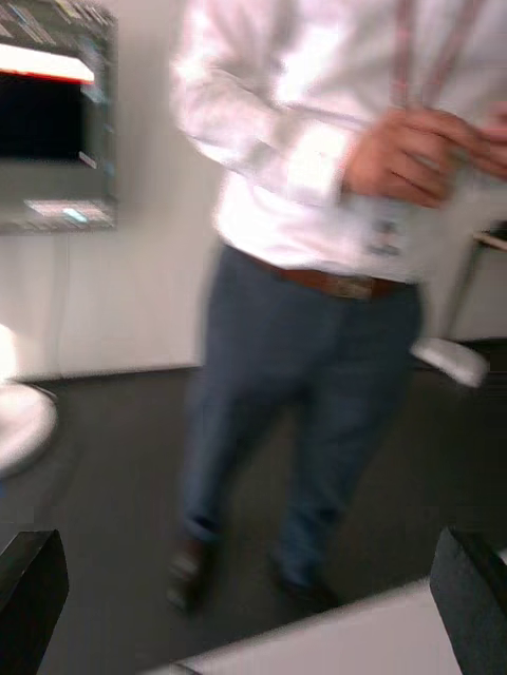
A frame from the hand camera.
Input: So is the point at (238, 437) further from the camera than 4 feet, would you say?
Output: no
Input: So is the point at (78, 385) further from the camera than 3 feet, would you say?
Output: yes
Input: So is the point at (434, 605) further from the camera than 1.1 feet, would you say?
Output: yes
